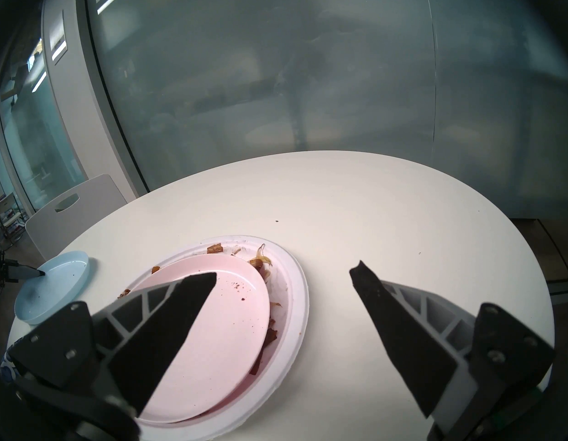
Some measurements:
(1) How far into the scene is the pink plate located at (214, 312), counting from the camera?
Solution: Looks like 227 millimeters.
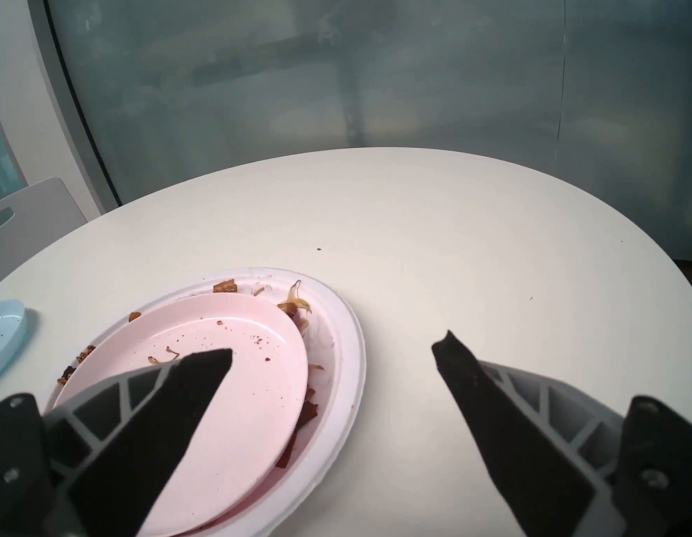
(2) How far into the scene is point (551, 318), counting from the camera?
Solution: Looks like 250 millimeters.
